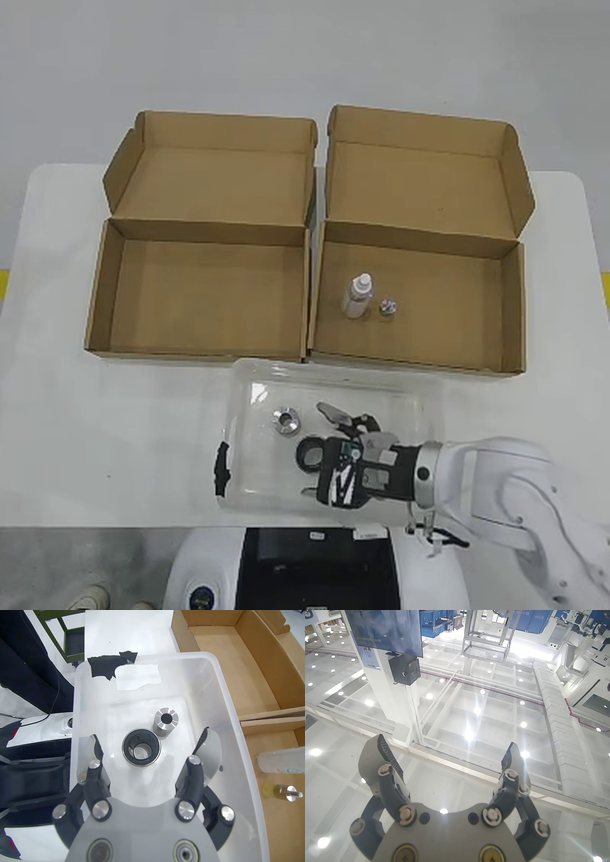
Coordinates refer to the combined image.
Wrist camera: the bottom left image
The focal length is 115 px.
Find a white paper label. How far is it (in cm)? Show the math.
Location: (138, 676)
Edge pixels: (115, 679), (159, 673)
Size in pixels = sqrt((159 - 115)^2 + (679 - 673)^2) = 44 px
Real size: about 7.1 cm
Distance = focal length * real size / size in pixels = 115 * 7.1 / 44 = 18.6 cm
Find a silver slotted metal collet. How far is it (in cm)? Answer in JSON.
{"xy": [166, 722], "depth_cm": 18.3}
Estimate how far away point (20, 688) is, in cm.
50.4
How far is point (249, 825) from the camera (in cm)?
11.2
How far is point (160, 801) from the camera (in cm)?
19.5
